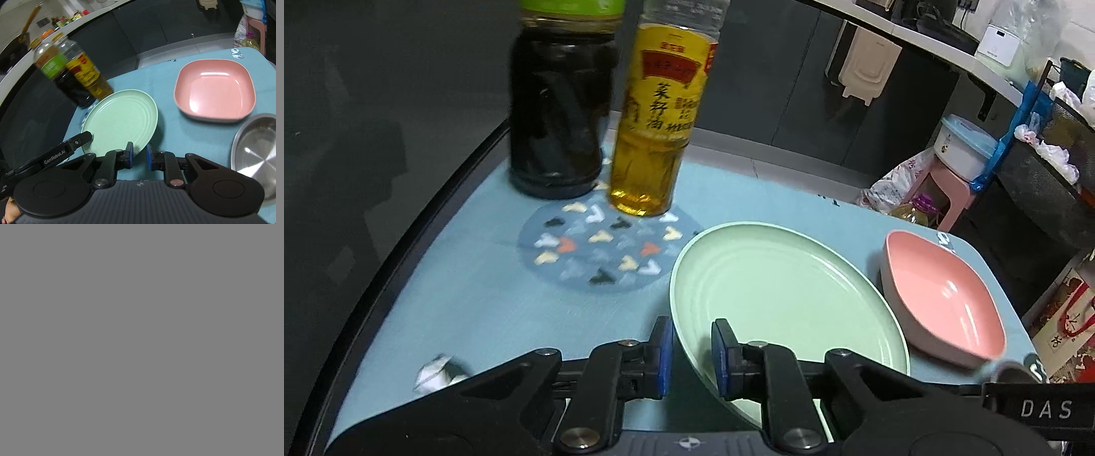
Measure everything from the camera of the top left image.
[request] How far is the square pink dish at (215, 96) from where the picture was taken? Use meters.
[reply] Approx. 0.192 m.
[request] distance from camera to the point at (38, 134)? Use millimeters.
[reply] Approx. 342 mm.
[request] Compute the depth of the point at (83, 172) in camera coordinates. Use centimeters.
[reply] Approx. 6.2 cm.
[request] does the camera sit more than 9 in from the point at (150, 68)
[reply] Yes.
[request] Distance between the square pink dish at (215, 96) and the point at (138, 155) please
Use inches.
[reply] Approx. 6.5 in.
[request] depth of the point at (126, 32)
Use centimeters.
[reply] Approx. 115.4 cm.
